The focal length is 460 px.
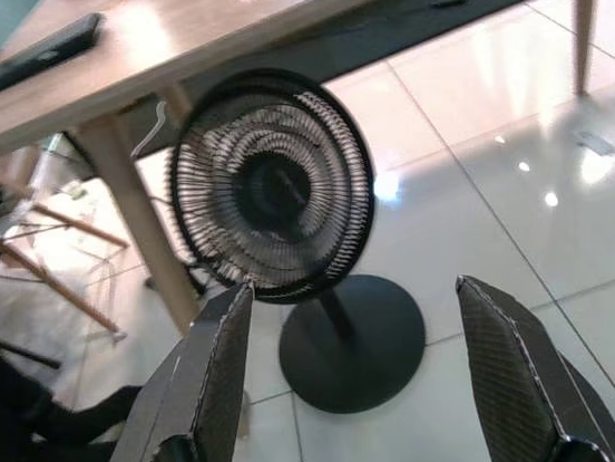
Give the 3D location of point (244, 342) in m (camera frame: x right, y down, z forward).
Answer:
(-0.014, 0.025, 0.102)

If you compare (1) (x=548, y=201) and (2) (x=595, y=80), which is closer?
(1) (x=548, y=201)

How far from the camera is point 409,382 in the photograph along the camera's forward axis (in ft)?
2.902

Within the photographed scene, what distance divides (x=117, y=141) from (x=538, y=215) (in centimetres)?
89.5

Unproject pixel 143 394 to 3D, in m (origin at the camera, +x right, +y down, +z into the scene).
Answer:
(-0.028, 0.028, 0.078)

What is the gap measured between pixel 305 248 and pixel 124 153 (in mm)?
270

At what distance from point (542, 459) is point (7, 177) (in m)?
1.161

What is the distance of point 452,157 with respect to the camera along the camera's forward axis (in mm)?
1250

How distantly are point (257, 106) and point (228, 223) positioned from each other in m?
0.163

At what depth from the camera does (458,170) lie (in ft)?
3.975

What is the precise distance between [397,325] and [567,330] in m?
0.318

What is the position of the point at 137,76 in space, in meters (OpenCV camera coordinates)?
(-0.149, -0.136, 0.407)

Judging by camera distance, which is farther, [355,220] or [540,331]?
[355,220]

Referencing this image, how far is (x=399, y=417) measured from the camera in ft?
2.768

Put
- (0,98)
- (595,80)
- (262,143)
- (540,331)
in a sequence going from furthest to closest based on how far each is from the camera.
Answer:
(595,80), (262,143), (0,98), (540,331)

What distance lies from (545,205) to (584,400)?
1.100 meters

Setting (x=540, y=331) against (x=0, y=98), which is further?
(x=0, y=98)

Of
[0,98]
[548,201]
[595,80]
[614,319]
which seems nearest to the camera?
[0,98]

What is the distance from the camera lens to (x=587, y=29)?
3.469ft

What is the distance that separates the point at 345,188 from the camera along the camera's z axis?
66.7 cm

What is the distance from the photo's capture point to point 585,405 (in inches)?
2.66

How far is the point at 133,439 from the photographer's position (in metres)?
0.069

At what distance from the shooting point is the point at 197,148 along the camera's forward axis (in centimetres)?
60.2
